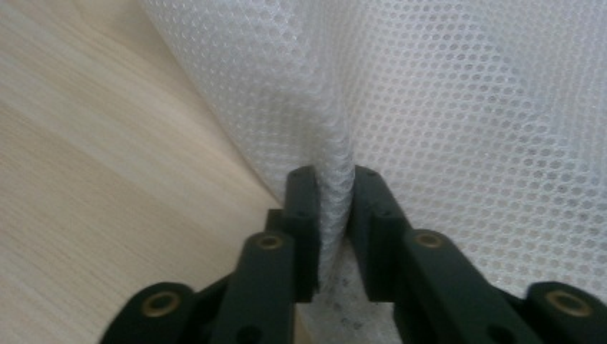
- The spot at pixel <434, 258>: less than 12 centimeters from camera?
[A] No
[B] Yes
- [B]
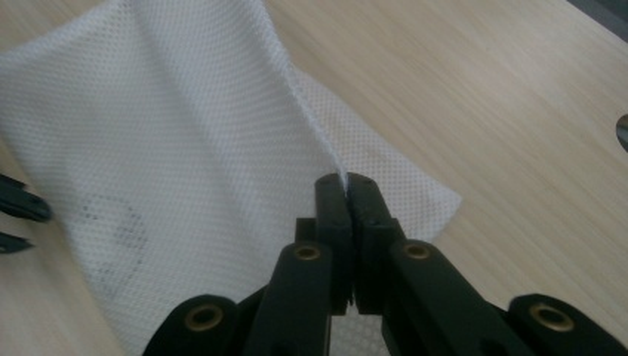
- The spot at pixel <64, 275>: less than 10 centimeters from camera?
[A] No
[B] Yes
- [A]
